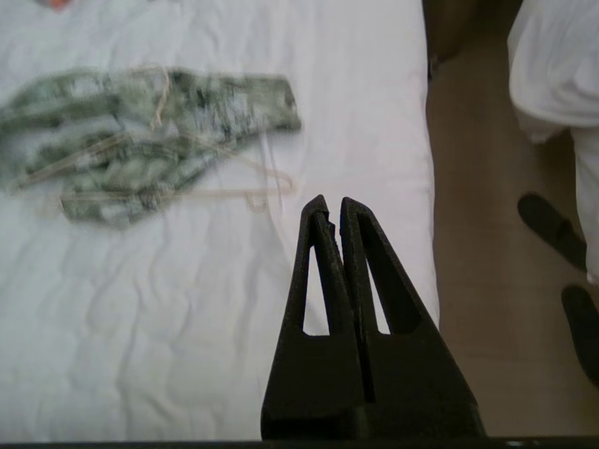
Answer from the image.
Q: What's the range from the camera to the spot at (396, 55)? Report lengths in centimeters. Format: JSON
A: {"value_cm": 76.2}
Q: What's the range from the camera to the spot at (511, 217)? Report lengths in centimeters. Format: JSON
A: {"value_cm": 124.7}
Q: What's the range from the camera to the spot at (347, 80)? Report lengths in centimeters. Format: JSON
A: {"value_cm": 71.7}
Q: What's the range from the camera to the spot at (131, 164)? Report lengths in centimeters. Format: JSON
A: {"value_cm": 57.5}
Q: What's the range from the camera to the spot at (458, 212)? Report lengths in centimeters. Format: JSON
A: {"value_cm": 125.8}
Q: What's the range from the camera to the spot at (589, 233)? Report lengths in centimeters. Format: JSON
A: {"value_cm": 79.0}
